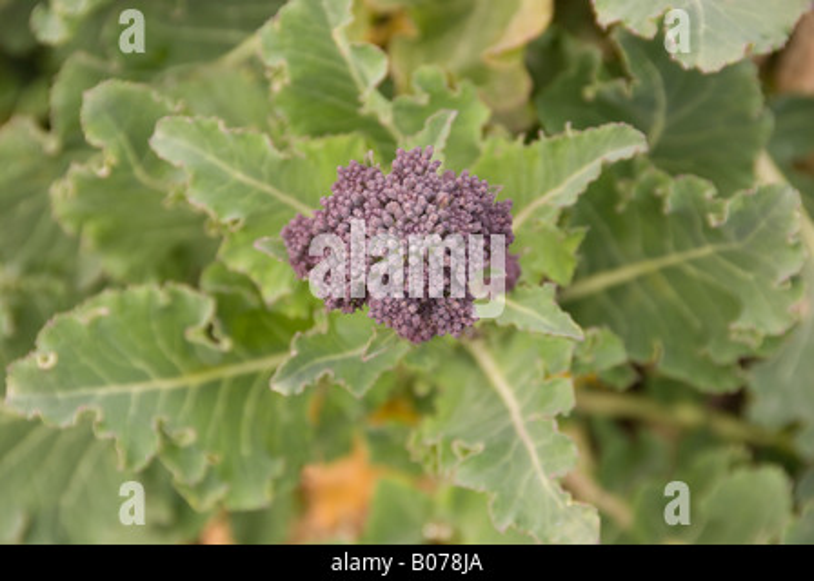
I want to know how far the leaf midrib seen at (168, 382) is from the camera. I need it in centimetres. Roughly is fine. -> That's 39 cm.
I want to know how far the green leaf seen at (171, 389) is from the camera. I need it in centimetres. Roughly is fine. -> That's 39 cm.
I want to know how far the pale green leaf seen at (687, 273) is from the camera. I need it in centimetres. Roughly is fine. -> That's 40 cm.
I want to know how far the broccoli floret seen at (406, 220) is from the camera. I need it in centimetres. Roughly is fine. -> That's 33 cm.
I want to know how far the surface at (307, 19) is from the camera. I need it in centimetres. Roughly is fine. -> That's 37 cm.
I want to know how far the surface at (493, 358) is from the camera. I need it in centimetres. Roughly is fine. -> That's 40 cm.
